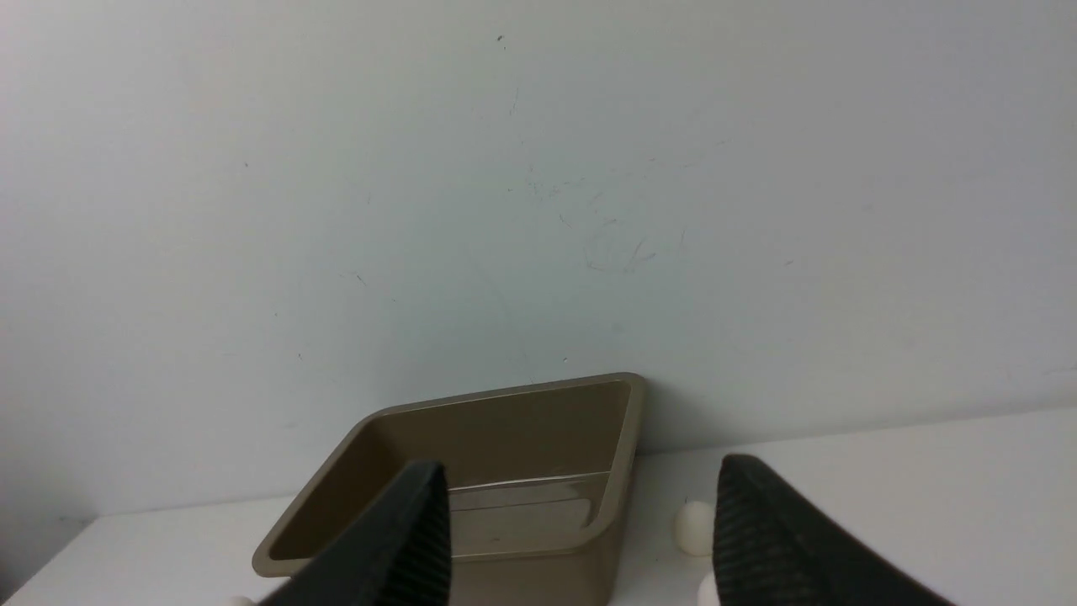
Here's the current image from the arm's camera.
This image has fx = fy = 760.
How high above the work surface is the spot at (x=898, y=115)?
About 264 mm
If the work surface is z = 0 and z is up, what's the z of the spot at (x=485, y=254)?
About 229 mm
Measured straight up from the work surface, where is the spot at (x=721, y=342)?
About 102 mm
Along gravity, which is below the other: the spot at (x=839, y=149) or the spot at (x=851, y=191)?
The spot at (x=851, y=191)
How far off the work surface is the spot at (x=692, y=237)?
About 204 mm
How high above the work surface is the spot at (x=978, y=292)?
About 111 mm
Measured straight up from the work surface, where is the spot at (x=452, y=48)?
About 402 mm
